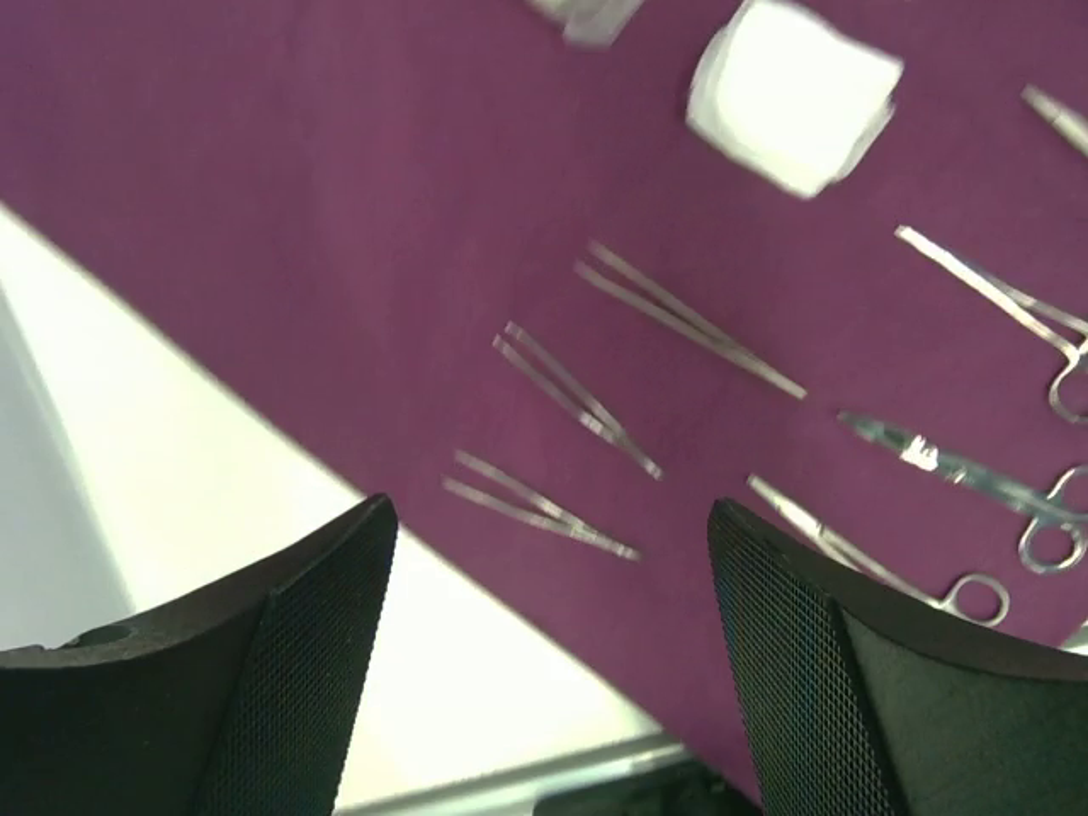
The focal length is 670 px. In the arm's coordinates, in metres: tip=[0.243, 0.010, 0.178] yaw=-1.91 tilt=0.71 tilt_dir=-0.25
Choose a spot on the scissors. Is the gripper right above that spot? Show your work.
Scissors: pixel (1017, 305)
Where the gripper would land: (580, 404)
Error right in the picture ≈ 0.195 m
Error up in the picture ≈ 0.049 m
Picture right, in the arm's axes = (cos(yaw), sin(yaw)) = (cos(-1.91), sin(-1.91)) = (-0.333, -0.943)
Picture up, in the arm's axes = (-sin(yaw), cos(yaw)) = (0.943, -0.333)
Move = error right × picture right + error up × picture up = 0.195 × (-0.333, -0.943) + 0.049 × (0.943, -0.333) = (-0.019, -0.200) m
New position = tip + move = (0.243, 0.010) + (-0.019, -0.200) = (0.224, -0.190) m
Distance to move = √((-0.019)² + (-0.200)²) = 0.201 m
Lined up (within 0.02 m)? 0.201 ≥ 0.02, so no
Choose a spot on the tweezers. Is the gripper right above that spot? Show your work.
Tweezers: pixel (663, 305)
Where the gripper would land: (580, 404)
Error right in the picture ≈ 0.038 m
Error up in the picture ≈ 0.046 m
Picture right, in the arm's axes = (cos(yaw), sin(yaw)) = (cos(-1.91), sin(-1.91)) = (-0.333, -0.943)
Picture up, in the arm's axes = (-sin(yaw), cos(yaw)) = (0.943, -0.333)
Move = error right × picture right + error up × picture up = 0.038 × (-0.333, -0.943) + 0.046 × (0.943, -0.333) = (0.031, -0.051) m
New position = tip + move = (0.243, 0.010) + (0.031, -0.051) = (0.274, -0.041) m
Distance to move = √(0.031² + (-0.051)²) = 0.060 m
Lined up (within 0.02 m)? 0.060 ≥ 0.02, so no
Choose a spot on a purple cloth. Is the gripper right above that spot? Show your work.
Purple cloth: pixel (330, 191)
Where the gripper would land: (580, 404)
Error right in the picture ≈ -0.114 m
Error up in the picture ≈ 0.095 m
Picture right, in the arm's axes = (cos(yaw), sin(yaw)) = (cos(-1.91), sin(-1.91)) = (-0.333, -0.943)
Picture up, in the arm's axes = (-sin(yaw), cos(yaw)) = (0.943, -0.333)
Move = error right × picture right + error up × picture up = -0.114 × (-0.333, -0.943) + 0.095 × (0.943, -0.333) = (0.128, 0.076) m
New position = tip + move = (0.243, 0.010) + (0.128, 0.076) = (0.371, 0.086) m
Distance to move = √(0.128² + 0.076²) = 0.149 m
Lined up (within 0.02 m)? 0.149 ≥ 0.02, so no
